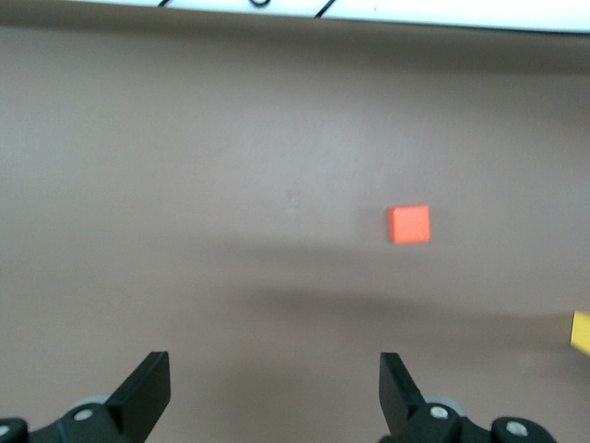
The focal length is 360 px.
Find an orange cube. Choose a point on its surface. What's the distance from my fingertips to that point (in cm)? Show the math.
Where the fingertips would meet: at (275, 360), depth ≈ 16.4 cm
Orange cube: at (410, 224), depth ≈ 50.9 cm
Forward = object depth - fingertip depth = 50.9 - 16.4 = 34.5 cm
Right of the fingertips ≈ 17.1 cm
Down from the fingertips ≈ -6.3 cm
Total distance = sqrt(forward^2 + right^2 + down^2) = sqrt(34.5^2 + 17.1^2 + (-6.3)^2) = 39.0 cm
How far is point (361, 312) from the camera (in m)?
0.57
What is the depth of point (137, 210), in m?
0.58
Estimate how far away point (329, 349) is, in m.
0.58
